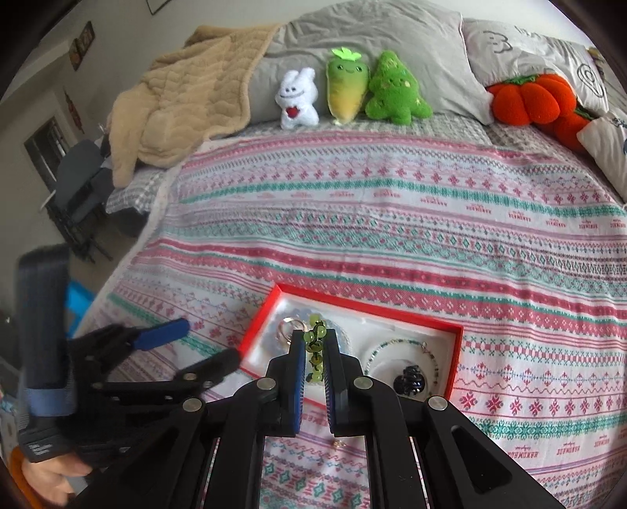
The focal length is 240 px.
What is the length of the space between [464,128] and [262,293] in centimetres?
61.5

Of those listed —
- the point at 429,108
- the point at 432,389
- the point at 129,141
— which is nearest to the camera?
the point at 432,389

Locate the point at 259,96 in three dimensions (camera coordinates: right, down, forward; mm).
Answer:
(-171, -551, 583)

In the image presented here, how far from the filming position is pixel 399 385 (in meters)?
0.167

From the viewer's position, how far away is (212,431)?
0.064 meters

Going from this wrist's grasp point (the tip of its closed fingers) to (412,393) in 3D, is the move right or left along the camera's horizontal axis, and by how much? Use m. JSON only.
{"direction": "right", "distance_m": 0.073}

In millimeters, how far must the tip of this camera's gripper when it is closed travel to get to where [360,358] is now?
81

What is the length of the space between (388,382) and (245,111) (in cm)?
79.5

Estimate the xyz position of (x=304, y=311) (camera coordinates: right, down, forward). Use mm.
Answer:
(-9, 35, 229)

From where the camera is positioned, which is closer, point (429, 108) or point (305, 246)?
point (305, 246)

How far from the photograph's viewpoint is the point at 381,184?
1.126ft

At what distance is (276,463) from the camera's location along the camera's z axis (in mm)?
179

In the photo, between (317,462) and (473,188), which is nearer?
(317,462)

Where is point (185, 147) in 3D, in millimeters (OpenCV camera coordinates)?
(-471, -464, 699)

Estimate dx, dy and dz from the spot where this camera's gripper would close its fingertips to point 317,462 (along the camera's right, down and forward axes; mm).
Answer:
(2, 135, 43)

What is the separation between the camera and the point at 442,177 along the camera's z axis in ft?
1.045

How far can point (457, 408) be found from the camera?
166 millimetres

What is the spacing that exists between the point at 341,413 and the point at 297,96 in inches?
26.63

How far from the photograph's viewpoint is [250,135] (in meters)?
0.628

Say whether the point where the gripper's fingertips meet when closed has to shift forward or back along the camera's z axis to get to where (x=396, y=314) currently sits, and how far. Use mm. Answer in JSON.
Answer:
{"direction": "forward", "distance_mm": 63}

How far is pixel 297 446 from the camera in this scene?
0.185 m

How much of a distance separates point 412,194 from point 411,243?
4.01 inches

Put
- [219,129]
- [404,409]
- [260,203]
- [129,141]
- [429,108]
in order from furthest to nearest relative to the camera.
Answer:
[129,141] > [219,129] > [429,108] > [260,203] > [404,409]

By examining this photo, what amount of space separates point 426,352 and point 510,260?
0.182 m

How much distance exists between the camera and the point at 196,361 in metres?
0.250

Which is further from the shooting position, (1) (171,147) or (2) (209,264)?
(1) (171,147)

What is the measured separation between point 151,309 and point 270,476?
0.285 m
